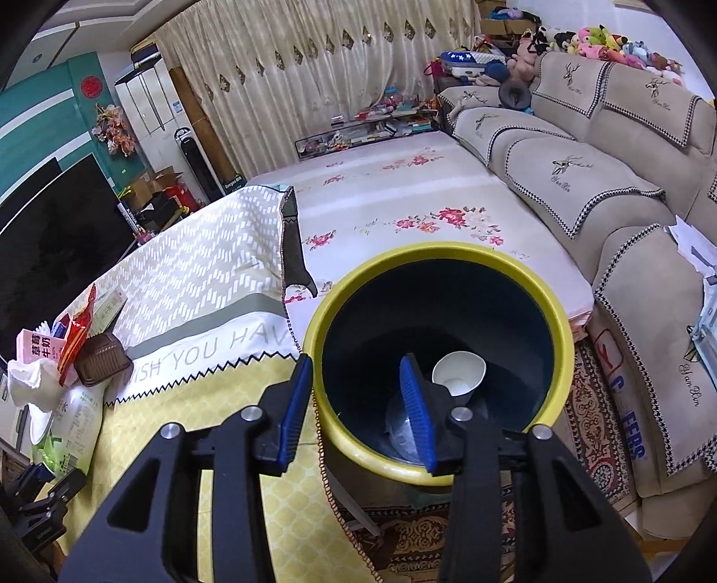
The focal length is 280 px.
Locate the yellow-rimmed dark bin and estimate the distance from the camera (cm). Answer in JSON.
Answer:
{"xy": [396, 314], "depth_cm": 31.9}

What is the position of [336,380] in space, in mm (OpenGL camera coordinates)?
(-18, -82, -252)

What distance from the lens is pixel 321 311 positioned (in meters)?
0.260

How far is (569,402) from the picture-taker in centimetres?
63.9

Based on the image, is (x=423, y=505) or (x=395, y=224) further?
(x=395, y=224)

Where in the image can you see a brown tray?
[101, 359]

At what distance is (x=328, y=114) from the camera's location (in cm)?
226.7

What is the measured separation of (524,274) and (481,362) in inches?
6.15

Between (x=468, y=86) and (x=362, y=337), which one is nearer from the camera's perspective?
(x=362, y=337)

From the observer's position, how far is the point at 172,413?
6.63 inches

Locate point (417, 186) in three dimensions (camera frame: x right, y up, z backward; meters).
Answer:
(0.328, 0.570, -1.357)

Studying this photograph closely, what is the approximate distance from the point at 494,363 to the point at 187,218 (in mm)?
496

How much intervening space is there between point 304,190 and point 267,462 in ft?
5.937

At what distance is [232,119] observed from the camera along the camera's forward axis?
2.118 metres

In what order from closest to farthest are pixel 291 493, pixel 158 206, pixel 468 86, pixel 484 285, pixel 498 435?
pixel 498 435
pixel 291 493
pixel 484 285
pixel 468 86
pixel 158 206

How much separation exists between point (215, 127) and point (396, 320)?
2894 mm

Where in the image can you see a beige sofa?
(605,180)

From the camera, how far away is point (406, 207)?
1.232 meters

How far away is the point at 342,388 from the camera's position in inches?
10.10

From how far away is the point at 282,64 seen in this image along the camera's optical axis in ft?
5.993
